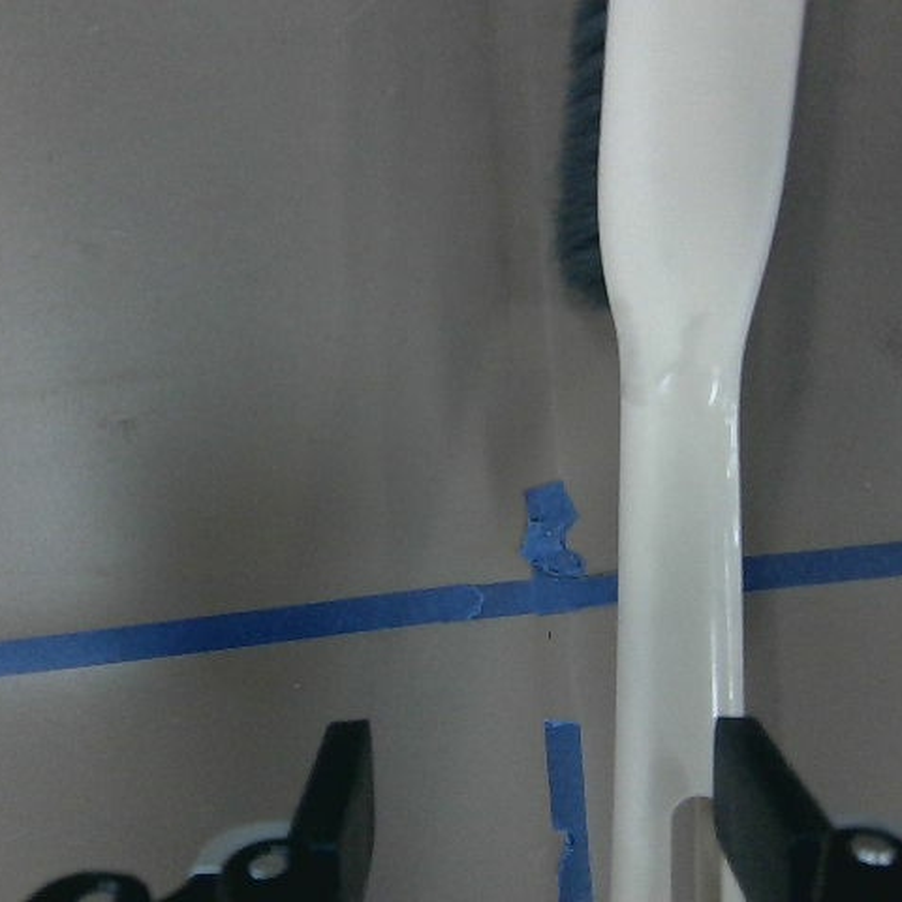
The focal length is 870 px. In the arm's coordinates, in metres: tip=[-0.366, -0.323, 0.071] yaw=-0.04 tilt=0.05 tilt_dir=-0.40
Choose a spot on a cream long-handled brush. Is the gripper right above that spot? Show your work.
Cream long-handled brush: pixel (699, 70)
Where the gripper would land: (507, 625)
Offset right in the picture ≈ 0.036 m
Offset up in the picture ≈ 0.130 m
Picture right, in the arm's axes = (cos(yaw), sin(yaw)) = (cos(-0.04), sin(-0.04)) = (0.999, -0.040)
Picture up, in the arm's axes = (-sin(yaw), cos(yaw)) = (0.040, 0.999)
Move = offset right × picture right + offset up × picture up = 0.036 × (0.999, -0.040) + 0.130 × (0.040, 0.999) = (0.041, 0.128) m
New position = tip + move = (-0.366, -0.323) + (0.041, 0.128) = (-0.325, -0.195) m
Length of the move = √(0.041² + 0.128²) = 0.134 m
Lined up (within 0.02 m)? 0.134 ≥ 0.02, so no
